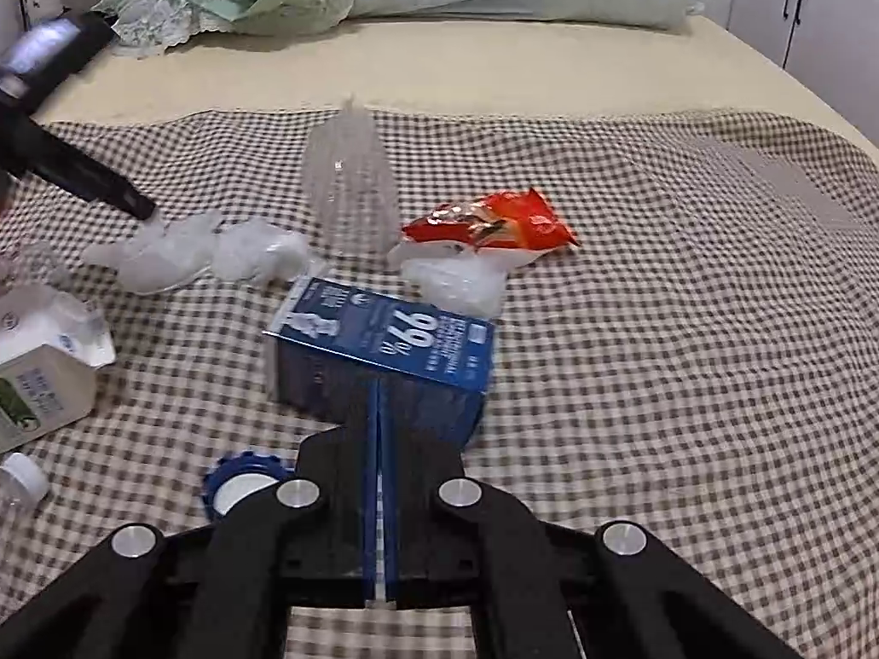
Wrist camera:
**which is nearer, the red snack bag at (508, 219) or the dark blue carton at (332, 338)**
The dark blue carton sits closer.

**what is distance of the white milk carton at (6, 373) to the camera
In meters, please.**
About 0.254 m from the camera.

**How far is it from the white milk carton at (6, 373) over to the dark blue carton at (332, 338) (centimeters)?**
About 20.5 cm.

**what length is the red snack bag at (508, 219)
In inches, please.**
It comes to about 5.0 in.

